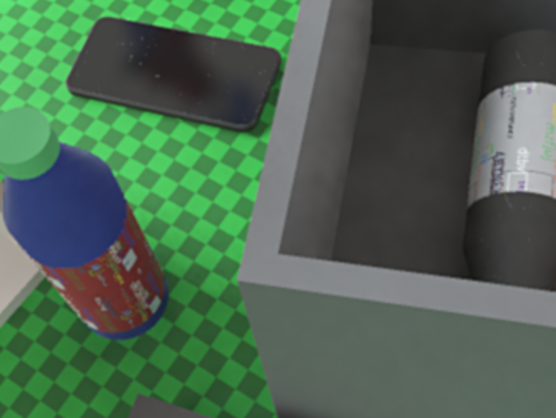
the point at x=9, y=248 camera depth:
51.1 centimetres
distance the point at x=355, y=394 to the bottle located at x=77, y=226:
15.4 centimetres
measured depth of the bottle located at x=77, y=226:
36.8 centimetres
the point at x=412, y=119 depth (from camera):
54.7 centimetres
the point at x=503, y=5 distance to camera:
52.8 centimetres
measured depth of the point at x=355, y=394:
35.4 centimetres
